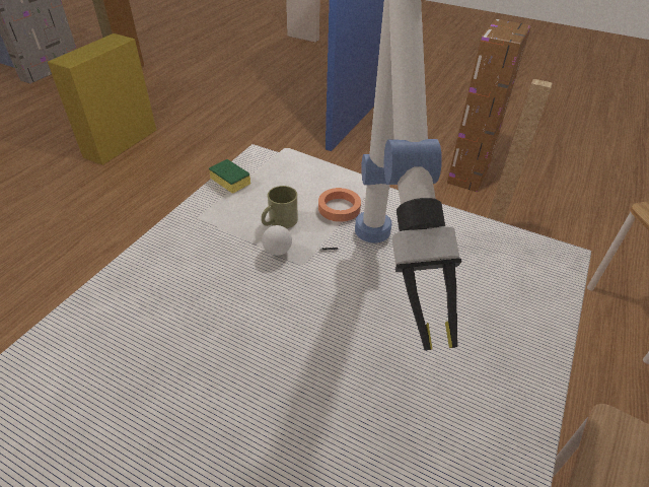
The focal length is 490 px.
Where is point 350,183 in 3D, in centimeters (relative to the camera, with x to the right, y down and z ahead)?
(6.9, -16.2, 130.8)

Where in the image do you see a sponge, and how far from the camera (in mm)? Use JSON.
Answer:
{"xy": [229, 176], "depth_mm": 1261}

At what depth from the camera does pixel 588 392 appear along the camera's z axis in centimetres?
178.6

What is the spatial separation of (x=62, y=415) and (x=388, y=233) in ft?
2.419

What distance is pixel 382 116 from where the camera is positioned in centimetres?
93.6

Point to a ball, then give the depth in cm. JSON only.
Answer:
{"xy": [277, 240], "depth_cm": 105.5}

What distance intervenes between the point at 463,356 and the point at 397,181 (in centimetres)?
40.0

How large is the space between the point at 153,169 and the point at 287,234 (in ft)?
6.353

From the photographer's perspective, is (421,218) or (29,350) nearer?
(421,218)

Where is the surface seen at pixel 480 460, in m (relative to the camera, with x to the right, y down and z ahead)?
(0.247, 0.343, 0.774)

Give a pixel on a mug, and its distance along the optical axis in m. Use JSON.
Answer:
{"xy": [281, 210], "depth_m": 1.129}

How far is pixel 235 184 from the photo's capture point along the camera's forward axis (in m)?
1.252

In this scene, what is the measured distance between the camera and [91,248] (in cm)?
228.0

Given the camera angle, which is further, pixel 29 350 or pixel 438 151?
pixel 29 350

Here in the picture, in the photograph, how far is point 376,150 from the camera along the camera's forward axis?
99.0 centimetres

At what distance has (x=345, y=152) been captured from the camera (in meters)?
2.920

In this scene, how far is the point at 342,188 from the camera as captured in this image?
125.1 cm

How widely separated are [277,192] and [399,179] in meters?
0.521

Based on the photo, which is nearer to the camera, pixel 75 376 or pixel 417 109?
pixel 417 109

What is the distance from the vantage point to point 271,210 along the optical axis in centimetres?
114.3
